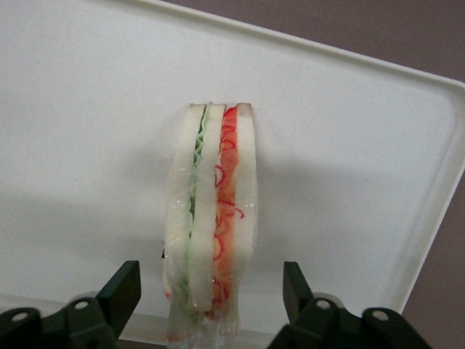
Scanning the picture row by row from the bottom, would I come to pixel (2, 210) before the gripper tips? No
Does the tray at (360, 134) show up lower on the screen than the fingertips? No
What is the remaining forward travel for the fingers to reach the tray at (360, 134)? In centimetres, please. 6.5 centimeters
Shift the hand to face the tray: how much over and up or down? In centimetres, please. Right by 10.9 centimeters; up by 7.6 centimeters
